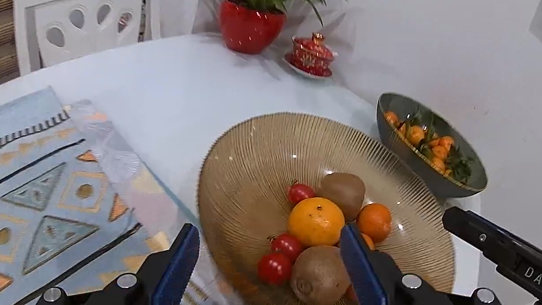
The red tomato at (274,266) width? 3 centimetres
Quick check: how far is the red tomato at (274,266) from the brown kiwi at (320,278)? 4 centimetres
